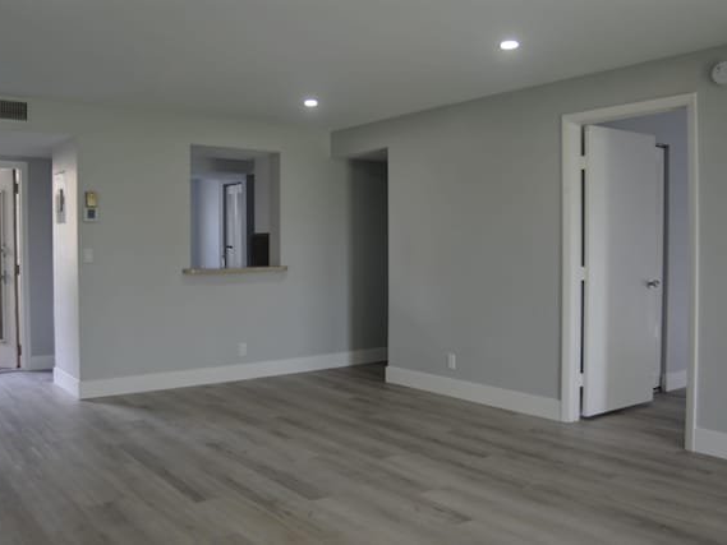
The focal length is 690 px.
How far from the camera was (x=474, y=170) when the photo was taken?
5.56 metres

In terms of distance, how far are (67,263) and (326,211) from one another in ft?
8.32

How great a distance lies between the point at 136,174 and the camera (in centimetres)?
589

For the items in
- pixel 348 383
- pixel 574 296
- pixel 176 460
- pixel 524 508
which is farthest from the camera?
pixel 348 383

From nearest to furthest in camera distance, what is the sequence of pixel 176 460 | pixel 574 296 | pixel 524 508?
pixel 524 508 → pixel 176 460 → pixel 574 296

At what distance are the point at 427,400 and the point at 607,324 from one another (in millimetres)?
1534

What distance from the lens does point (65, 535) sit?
297 cm

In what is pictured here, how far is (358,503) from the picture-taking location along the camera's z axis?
3.37 metres

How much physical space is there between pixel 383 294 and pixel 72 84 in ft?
12.7

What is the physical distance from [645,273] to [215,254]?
263 inches

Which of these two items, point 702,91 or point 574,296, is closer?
point 702,91

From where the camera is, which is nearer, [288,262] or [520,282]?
[520,282]

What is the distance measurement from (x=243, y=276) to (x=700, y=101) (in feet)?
13.4

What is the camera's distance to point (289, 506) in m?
3.33

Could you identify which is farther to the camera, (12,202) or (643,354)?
(12,202)

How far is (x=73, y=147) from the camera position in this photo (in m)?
5.70

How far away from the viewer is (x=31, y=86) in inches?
196

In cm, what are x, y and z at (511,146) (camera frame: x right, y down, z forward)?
(113, -96, 526)

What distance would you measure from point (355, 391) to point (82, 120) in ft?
10.6

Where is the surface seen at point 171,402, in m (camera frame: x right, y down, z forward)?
(-1.55, 1.06, 5.55)

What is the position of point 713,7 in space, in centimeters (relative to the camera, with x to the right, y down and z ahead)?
(171, -130, 340)

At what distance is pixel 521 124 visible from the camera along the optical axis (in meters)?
5.19

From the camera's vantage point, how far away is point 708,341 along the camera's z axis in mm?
4158
